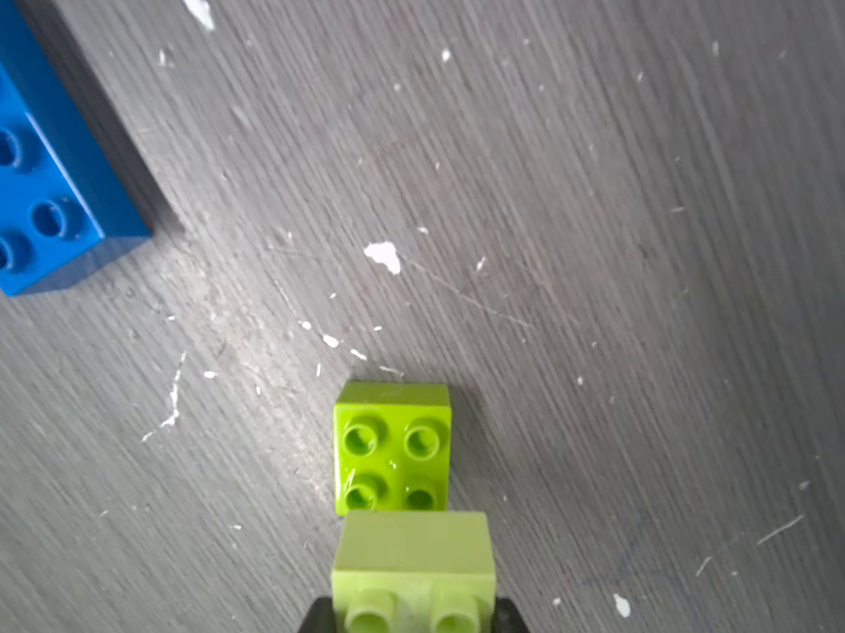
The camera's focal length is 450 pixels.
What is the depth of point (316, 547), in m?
0.15
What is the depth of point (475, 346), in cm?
13.3
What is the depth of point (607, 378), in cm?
13.5
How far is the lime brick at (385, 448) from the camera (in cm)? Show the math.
Real span ≈ 3.0 cm
Edges: (335, 448), (450, 448)
Span in the image = 450 − 335 = 115 px
Distance from the camera = focal length × real span ÷ span in the image = 450 × 3.0 ÷ 115 = 11.7 cm
